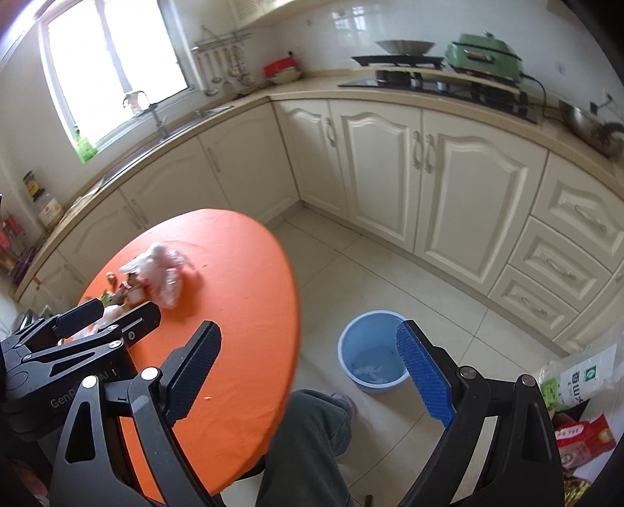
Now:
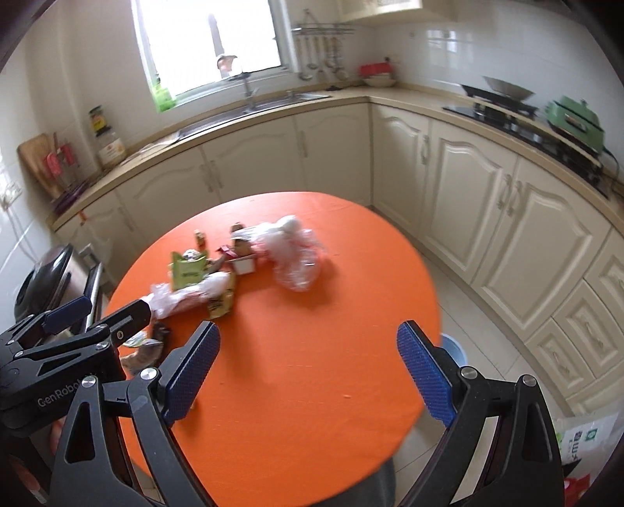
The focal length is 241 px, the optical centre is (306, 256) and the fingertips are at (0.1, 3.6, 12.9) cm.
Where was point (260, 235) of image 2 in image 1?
[136, 266]
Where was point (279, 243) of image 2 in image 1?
[151, 269]
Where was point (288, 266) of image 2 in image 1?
[160, 288]
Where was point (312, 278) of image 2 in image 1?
[177, 294]
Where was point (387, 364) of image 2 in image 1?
[240, 365]
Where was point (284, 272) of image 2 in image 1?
[157, 293]
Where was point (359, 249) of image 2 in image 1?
[224, 256]
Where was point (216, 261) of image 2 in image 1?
[113, 297]
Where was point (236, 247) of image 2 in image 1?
[129, 281]
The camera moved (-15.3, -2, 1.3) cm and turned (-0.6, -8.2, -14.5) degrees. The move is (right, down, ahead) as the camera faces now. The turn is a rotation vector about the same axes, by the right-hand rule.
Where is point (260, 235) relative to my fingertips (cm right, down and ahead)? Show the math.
Same point in image 1: (136, 266)
Lens distortion: too large to triangulate
Depth ≈ 34.1 cm
Right of the camera = (x - centre x) · depth / focal length = (260 - 306) · 34.1 / 241 = -6.5 cm
Down from the camera = (y - centre y) · depth / focal length = (235 - 256) · 34.1 / 241 = -3.0 cm
Offset = (right, down, depth) - fingertips = (-6.5, -3.0, 34.1) - (0.1, 3.6, 12.9) = (-6.6, -6.6, 21.2) cm
Between the fingers? no
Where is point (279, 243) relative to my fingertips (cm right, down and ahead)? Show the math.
Same point in image 1: (151, 269)
Lens distortion: too large to triangulate
Depth ≈ 33.6 cm
Right of the camera = (x - centre x) · depth / focal length = (279 - 306) · 33.6 / 241 = -3.8 cm
Down from the camera = (y - centre y) · depth / focal length = (243 - 256) · 33.6 / 241 = -1.8 cm
Offset = (right, down, depth) - fingertips = (-3.8, -1.8, 33.6) - (0.1, 3.6, 12.9) = (-3.9, -5.4, 20.7) cm
Between the fingers? no
